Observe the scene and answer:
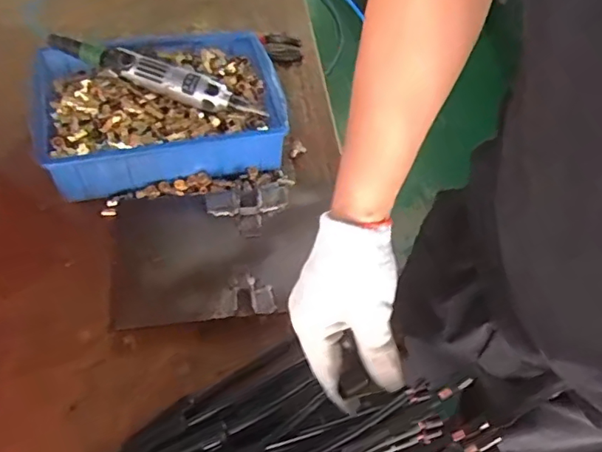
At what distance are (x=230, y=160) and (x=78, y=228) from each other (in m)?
0.198

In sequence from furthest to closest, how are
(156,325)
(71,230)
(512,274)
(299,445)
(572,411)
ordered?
1. (71,230)
2. (156,325)
3. (299,445)
4. (572,411)
5. (512,274)

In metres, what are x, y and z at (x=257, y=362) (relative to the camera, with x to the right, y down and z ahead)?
(-0.046, 0.147, 0.582)

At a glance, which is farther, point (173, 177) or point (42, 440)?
point (173, 177)

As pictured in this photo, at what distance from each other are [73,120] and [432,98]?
0.457m

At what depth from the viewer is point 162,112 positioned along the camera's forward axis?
2.301 feet

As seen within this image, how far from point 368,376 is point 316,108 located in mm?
512

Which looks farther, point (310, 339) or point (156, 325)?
point (156, 325)

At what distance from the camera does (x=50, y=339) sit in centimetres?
58.9

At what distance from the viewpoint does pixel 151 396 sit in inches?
21.84

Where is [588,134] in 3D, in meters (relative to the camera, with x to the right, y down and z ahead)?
(0.148, -0.047, 0.269)

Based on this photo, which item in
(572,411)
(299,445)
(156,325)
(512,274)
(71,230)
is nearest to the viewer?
(512,274)

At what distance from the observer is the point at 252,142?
0.673 metres

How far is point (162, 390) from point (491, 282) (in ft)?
1.153

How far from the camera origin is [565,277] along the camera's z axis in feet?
1.067

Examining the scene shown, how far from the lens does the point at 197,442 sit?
484mm

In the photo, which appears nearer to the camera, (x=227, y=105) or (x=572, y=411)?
(x=572, y=411)

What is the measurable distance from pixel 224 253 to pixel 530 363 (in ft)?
1.170

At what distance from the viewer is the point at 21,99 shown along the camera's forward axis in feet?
2.808

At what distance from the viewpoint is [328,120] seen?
2.691 ft

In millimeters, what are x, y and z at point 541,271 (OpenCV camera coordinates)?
(159, 30, 346)

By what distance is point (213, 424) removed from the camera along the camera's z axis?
1.654 feet

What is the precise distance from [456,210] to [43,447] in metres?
0.489
